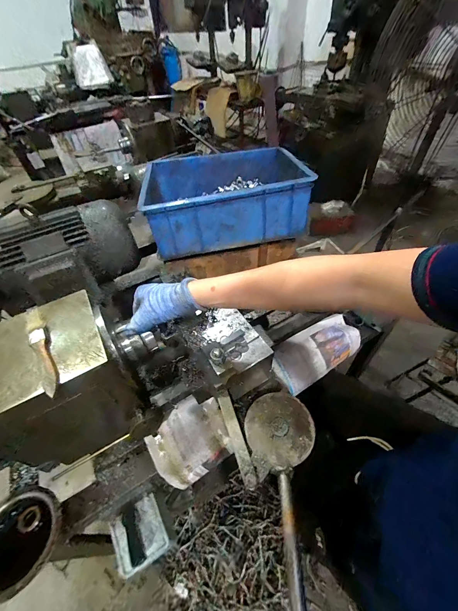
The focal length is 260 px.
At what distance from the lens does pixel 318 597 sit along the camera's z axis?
2.793 feet

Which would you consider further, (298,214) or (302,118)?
(302,118)

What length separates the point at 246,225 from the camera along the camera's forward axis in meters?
0.629

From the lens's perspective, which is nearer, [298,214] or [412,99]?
[298,214]

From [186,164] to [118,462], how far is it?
779 mm

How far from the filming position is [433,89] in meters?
0.970

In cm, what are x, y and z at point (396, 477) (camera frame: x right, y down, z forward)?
(25.6, 26.2, 39.7)

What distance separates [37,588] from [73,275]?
1136 millimetres

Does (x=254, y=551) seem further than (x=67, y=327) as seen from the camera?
Yes

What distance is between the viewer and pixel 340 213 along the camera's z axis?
212.8 centimetres

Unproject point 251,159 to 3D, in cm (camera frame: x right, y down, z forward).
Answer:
(6.8, -44.6, 79.5)

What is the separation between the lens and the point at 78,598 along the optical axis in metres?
0.888

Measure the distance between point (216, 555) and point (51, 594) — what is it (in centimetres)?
58.3

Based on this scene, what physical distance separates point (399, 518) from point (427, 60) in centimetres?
142.3

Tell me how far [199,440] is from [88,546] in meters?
0.415

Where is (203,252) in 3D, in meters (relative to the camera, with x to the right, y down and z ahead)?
(-0.065, -0.134, 0.654)

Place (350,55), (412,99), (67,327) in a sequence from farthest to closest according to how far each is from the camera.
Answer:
(350,55) > (412,99) > (67,327)

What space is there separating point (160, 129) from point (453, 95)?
46.39 inches

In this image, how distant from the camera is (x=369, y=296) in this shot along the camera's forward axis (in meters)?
0.294

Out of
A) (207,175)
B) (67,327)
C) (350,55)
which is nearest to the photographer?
(67,327)

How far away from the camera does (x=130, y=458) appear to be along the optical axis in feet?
1.735

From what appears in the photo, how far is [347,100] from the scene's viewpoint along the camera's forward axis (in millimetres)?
1861

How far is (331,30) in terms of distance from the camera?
168.2 centimetres
